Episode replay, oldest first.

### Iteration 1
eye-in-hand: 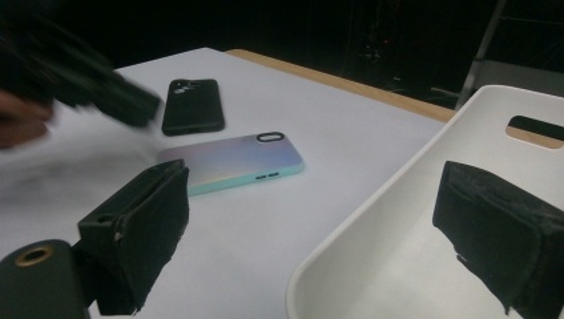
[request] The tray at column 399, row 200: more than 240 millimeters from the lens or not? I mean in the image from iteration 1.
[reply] nope
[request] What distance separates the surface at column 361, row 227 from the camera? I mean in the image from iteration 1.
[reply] I'd estimate 131 millimeters.

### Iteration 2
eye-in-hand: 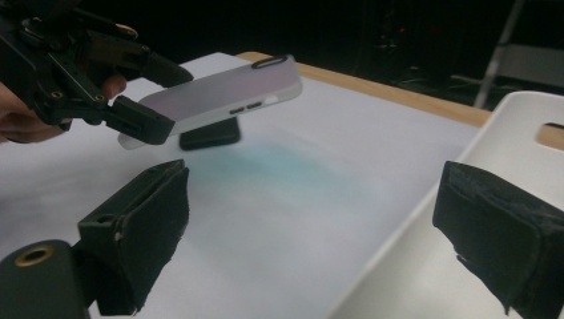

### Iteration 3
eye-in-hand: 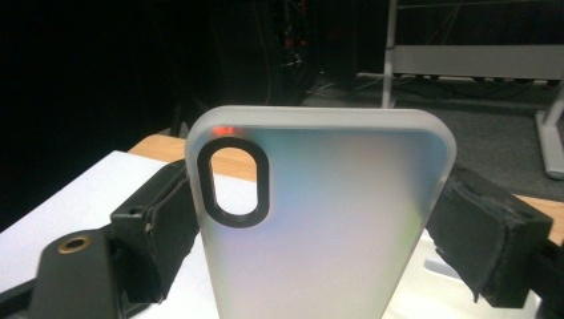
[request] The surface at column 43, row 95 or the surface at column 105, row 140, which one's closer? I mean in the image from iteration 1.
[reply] The surface at column 43, row 95 is in front.
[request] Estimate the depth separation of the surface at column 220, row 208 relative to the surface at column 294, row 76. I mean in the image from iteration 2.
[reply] 54 millimeters, approximately.
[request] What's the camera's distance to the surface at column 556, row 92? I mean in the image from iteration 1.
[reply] Close to 1250 millimeters.
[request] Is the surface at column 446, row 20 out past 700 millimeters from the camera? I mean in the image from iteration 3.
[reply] yep
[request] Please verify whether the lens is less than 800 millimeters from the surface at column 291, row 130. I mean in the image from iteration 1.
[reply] yep
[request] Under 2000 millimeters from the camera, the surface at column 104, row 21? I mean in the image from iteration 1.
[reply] yep
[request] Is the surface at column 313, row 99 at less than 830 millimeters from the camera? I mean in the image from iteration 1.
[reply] yep
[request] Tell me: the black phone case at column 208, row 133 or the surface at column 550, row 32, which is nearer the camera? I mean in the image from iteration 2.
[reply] The black phone case at column 208, row 133 is closest.
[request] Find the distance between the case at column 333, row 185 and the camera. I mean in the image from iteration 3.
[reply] 78 millimeters.
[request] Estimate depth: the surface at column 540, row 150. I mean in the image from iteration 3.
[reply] Depth: 1298 millimeters.
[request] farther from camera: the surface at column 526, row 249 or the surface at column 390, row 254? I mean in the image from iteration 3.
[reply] The surface at column 390, row 254 is further.
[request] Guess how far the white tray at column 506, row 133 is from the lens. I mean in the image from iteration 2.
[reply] About 241 millimeters.
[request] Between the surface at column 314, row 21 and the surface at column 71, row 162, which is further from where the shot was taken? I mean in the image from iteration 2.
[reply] the surface at column 314, row 21
